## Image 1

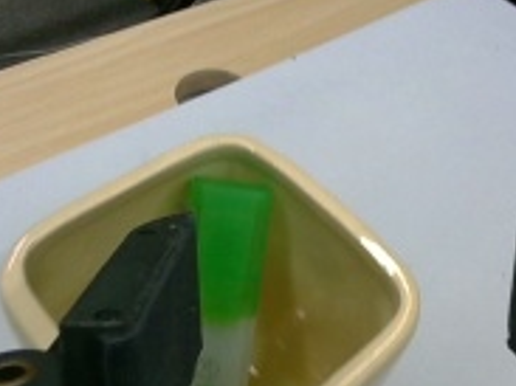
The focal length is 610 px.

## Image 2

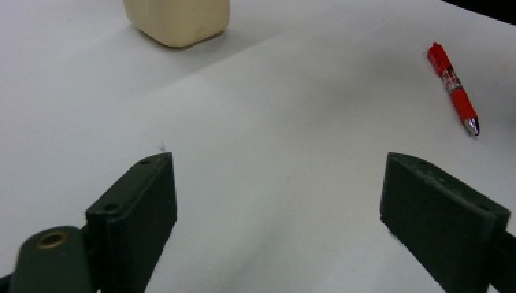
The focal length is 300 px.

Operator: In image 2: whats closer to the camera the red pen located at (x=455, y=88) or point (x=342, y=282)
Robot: Point (x=342, y=282)
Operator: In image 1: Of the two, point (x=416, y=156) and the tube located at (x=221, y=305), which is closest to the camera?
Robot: The tube located at (x=221, y=305)
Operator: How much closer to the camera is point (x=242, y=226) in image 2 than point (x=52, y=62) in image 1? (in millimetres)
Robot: 229mm
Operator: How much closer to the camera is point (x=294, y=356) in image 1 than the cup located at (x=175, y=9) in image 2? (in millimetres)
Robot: 41mm
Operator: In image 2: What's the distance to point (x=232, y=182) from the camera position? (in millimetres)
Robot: 186mm
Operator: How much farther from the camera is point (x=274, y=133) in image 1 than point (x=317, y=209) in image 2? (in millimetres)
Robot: 169mm
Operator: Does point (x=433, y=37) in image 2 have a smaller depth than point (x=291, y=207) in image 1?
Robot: No
